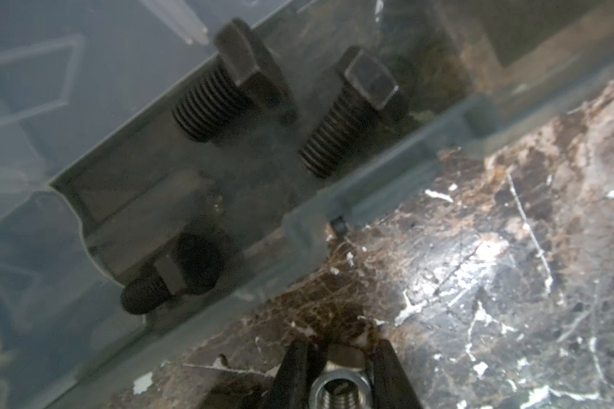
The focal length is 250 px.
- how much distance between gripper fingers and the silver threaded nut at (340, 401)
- roughly 1.3 centimetres
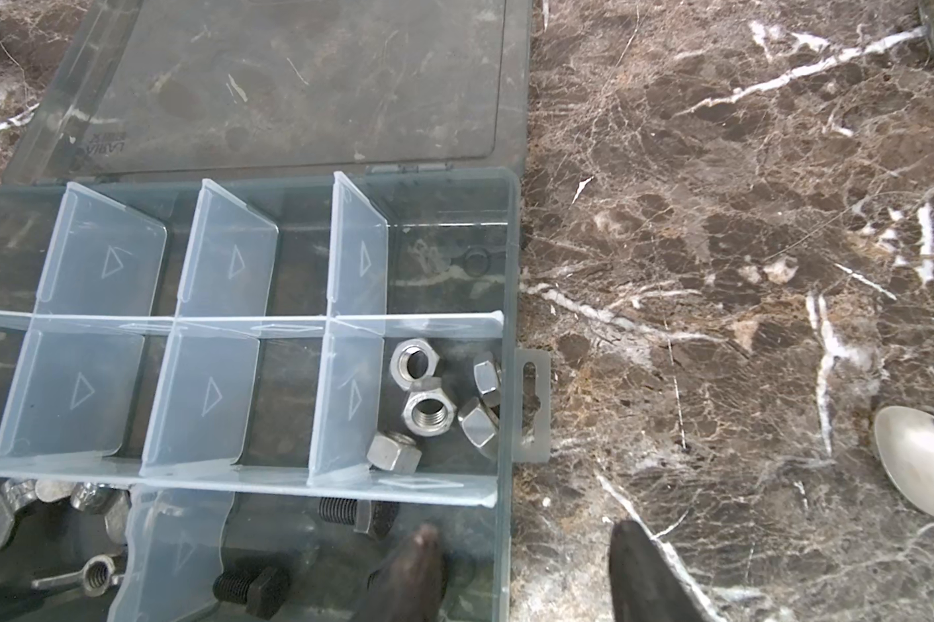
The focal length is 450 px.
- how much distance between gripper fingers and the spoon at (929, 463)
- roughly 19.4 centimetres
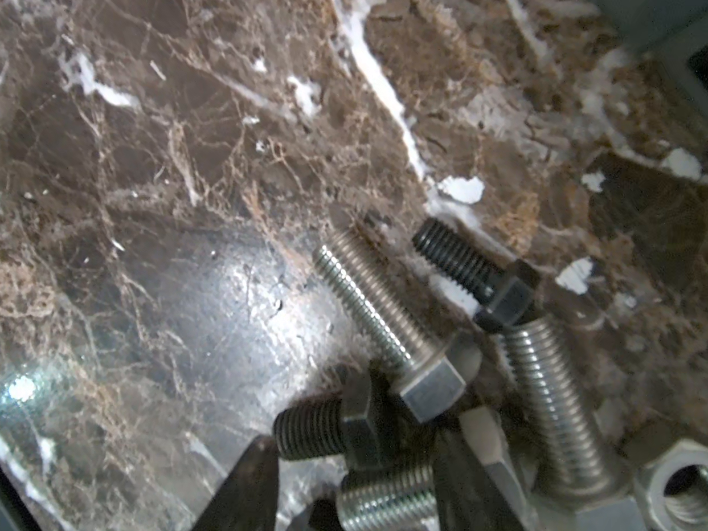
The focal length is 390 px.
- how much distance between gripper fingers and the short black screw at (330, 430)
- roughly 1.3 centimetres
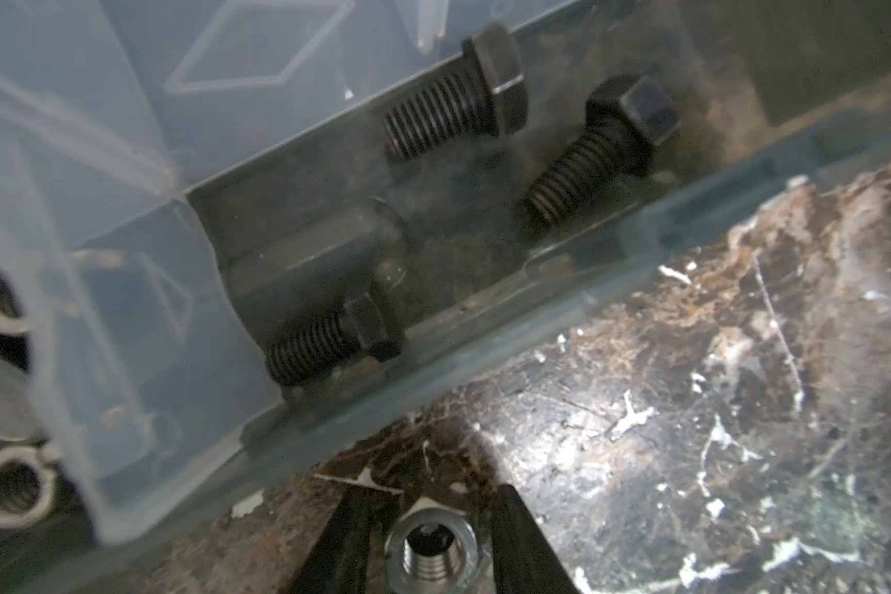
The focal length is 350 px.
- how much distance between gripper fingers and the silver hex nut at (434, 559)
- roughly 1.4 centimetres
